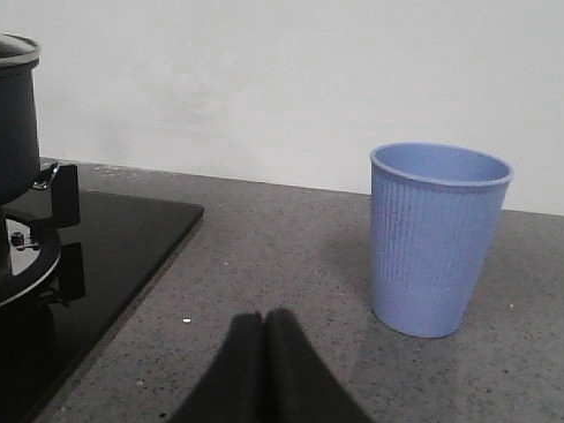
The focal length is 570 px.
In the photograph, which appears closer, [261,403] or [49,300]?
[261,403]

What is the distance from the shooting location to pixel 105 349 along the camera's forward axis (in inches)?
12.72

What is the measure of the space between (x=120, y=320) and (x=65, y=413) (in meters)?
0.080

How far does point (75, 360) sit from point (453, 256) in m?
0.215

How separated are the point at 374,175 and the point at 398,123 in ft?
0.815

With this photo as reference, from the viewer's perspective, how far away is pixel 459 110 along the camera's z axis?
1.813 ft

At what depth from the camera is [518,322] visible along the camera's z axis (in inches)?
15.06

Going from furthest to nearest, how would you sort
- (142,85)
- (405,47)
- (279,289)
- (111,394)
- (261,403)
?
(142,85) > (405,47) > (279,289) > (111,394) > (261,403)

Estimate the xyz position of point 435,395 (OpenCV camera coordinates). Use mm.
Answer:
(81, 97, 308)

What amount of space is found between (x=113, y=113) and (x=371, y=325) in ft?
1.245

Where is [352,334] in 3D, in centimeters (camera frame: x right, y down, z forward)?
(4.3, 7.6, 35.2)

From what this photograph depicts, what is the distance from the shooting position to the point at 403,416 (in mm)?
291

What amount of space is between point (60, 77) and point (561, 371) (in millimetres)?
524

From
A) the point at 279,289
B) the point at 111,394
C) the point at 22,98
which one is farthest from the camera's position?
the point at 279,289

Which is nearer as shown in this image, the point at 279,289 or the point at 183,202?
the point at 279,289

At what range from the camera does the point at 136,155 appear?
617 mm

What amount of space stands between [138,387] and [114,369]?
0.067 ft

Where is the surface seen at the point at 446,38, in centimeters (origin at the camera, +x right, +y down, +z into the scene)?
(15.2, -16.0, 53.1)

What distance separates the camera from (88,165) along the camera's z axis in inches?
24.30

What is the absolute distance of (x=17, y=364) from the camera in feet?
0.973

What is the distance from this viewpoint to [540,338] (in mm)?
367

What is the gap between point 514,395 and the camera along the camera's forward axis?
0.313 m

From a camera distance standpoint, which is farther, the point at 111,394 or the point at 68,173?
the point at 68,173
